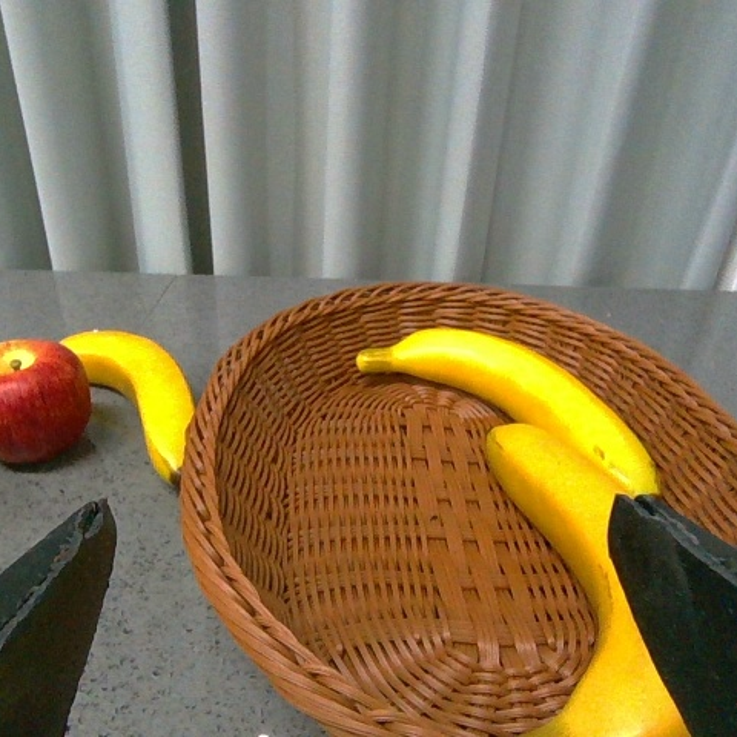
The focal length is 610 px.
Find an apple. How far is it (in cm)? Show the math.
Pixel: (22, 390)
Edges: (24, 340), (24, 462)
Apparent size = 462 - 340 = 122 px
Physical size: about 7.1 cm
Depth = focal length * physical size / apparent size = 610 * 7.1 / 122 = 35.5 cm
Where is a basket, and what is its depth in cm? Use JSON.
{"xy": [366, 561], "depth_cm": 28.1}
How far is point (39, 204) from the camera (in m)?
0.65
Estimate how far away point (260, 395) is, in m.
0.34
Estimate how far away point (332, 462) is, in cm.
34.0
